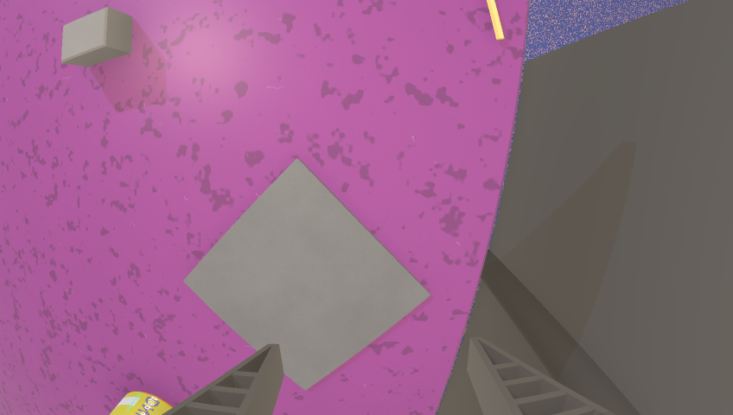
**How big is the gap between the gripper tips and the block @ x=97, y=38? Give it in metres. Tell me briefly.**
0.209 m in a straight line.

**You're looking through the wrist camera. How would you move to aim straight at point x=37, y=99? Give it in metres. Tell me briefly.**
Adjust 0.241 m to the left and 0.110 m up.

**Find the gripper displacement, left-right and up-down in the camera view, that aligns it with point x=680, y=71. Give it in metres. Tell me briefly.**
Needs 0.358 m to the right and 0.169 m up to point at point x=680, y=71.

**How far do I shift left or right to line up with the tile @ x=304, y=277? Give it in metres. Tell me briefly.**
Should be 0.037 m to the left.

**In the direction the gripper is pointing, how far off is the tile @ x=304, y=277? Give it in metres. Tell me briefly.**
That'd be 0.093 m.

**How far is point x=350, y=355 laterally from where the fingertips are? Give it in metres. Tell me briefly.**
Just about 0.013 m to the left.

